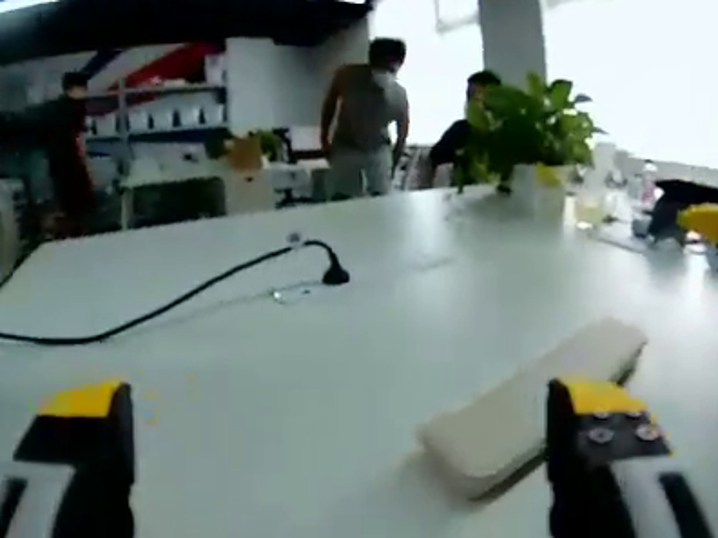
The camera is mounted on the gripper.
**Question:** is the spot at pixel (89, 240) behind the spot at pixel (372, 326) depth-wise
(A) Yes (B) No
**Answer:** A

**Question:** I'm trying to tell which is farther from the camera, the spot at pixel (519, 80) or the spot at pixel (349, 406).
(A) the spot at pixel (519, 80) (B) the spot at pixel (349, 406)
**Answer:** A

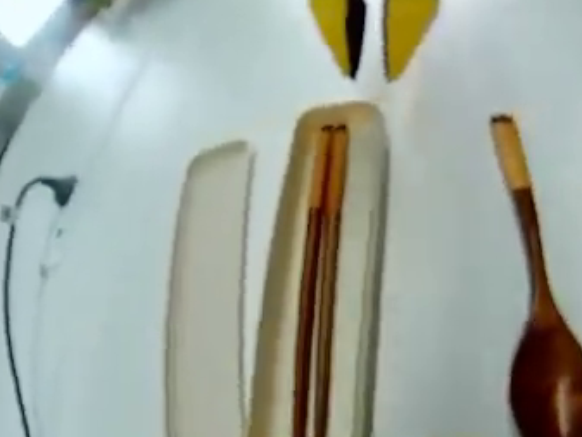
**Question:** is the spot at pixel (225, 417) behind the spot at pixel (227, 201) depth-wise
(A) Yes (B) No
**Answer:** B

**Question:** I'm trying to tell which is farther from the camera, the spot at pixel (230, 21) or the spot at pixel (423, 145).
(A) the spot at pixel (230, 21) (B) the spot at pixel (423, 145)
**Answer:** A

